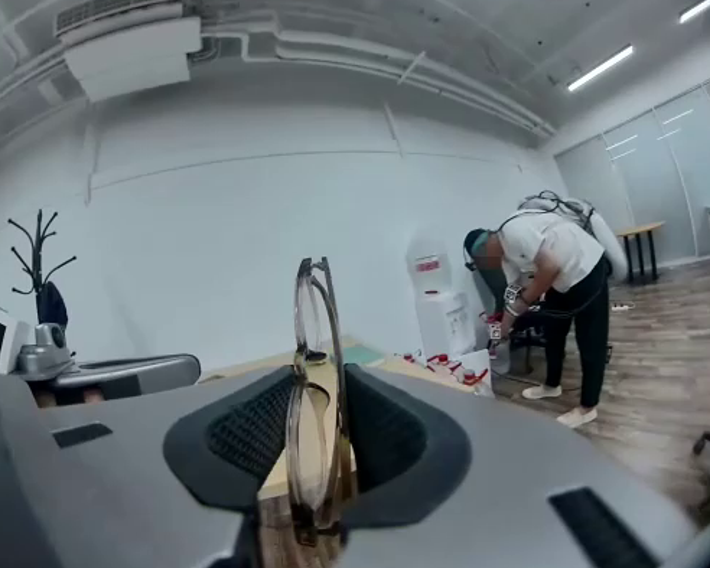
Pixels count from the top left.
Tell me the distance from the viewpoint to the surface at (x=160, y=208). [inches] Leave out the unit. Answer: 45.4
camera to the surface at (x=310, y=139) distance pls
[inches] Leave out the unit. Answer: 64.5
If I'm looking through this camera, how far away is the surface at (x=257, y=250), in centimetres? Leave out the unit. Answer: 143.9
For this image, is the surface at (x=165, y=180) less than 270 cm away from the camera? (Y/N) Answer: Y
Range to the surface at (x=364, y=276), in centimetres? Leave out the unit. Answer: 174.9
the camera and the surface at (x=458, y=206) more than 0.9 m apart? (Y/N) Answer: Y
